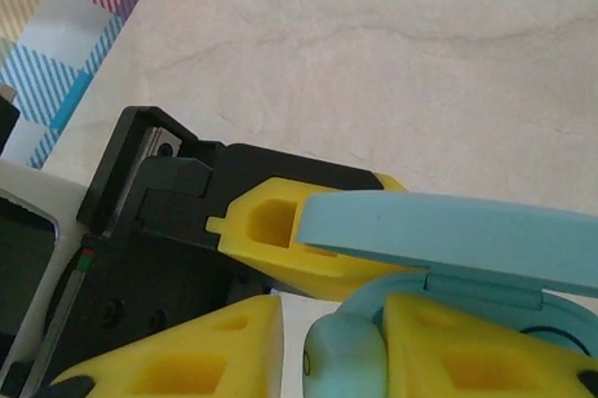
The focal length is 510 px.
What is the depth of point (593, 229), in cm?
6.2
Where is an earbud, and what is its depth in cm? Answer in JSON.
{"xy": [344, 357], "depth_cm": 8.4}
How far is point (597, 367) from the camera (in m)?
0.06
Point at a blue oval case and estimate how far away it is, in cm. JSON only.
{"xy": [490, 260], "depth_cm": 6.4}
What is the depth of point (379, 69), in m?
0.41
